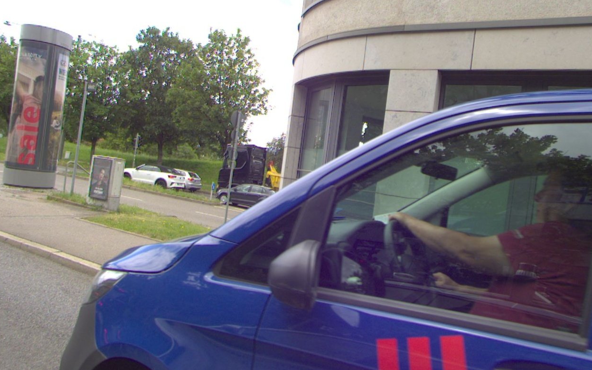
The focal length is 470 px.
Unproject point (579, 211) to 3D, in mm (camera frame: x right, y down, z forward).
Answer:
(943, 82, 1531)

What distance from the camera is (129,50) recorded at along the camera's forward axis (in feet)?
136

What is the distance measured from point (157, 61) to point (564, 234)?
145ft

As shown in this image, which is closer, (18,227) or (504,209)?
(504,209)

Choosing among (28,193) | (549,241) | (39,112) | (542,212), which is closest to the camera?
(542,212)

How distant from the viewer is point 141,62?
134 feet

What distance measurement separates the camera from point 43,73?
47.6ft

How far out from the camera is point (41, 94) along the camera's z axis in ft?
47.7

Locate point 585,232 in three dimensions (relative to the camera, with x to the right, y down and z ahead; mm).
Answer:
(944, 147, 1502)

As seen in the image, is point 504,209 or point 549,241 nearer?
point 504,209

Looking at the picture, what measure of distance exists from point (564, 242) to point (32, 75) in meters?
16.1

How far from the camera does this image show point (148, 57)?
40.9 metres

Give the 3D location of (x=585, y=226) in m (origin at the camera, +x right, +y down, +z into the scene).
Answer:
(0.95, 0.13, 1.51)

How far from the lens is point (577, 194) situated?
153 cm

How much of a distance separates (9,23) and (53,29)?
1102 inches

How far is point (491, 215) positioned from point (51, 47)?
52.6ft

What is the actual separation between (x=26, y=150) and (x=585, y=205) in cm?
1593

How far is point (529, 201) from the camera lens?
4.17 ft

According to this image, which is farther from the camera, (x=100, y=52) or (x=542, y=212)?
(x=100, y=52)

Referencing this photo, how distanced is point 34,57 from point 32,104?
1.36 metres

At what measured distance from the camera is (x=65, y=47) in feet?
49.1

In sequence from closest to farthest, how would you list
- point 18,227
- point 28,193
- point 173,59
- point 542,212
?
point 542,212, point 18,227, point 28,193, point 173,59

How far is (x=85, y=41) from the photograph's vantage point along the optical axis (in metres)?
39.8
